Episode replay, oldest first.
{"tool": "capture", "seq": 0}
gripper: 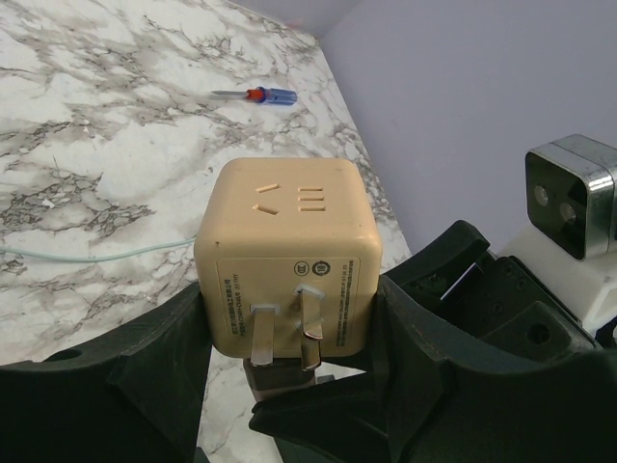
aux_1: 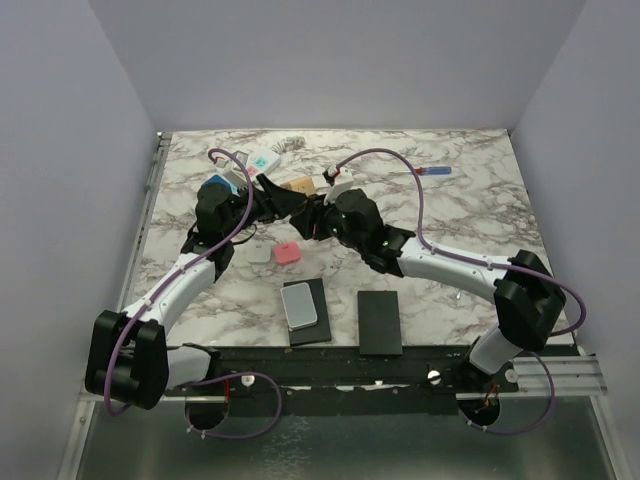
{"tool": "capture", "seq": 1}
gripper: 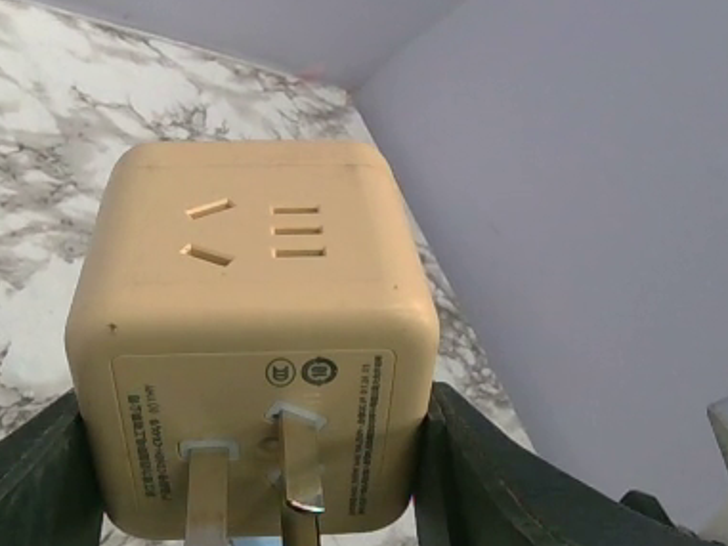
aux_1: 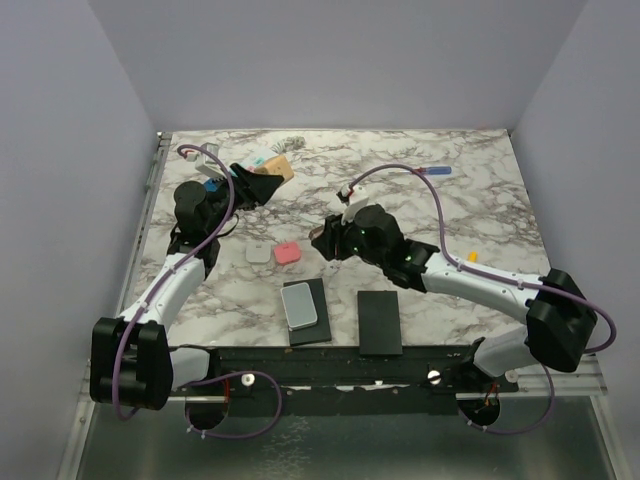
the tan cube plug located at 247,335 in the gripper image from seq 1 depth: 10.6 cm
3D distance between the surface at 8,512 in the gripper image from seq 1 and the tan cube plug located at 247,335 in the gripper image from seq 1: 3.9 cm
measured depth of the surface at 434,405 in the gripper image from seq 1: 13.2 cm
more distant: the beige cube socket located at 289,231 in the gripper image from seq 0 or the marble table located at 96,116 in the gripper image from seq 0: the marble table
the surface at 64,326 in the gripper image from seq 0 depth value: 28.2 cm
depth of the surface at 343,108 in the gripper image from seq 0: 81.7 cm
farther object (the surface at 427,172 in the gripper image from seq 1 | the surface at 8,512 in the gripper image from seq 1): the surface at 427,172 in the gripper image from seq 1
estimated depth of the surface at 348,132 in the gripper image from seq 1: 91.0 cm
